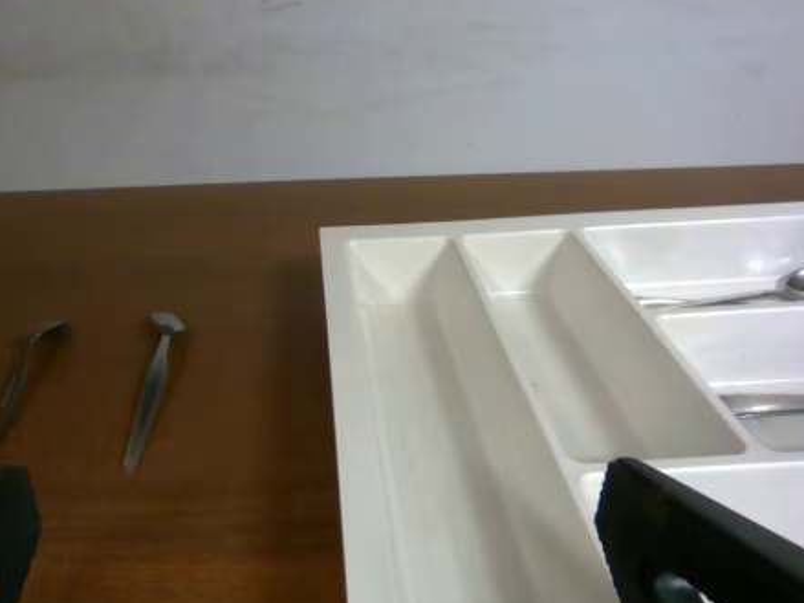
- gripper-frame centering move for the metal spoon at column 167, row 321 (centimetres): left: 10.9 and down: 13.5
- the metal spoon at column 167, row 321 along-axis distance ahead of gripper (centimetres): 29.2
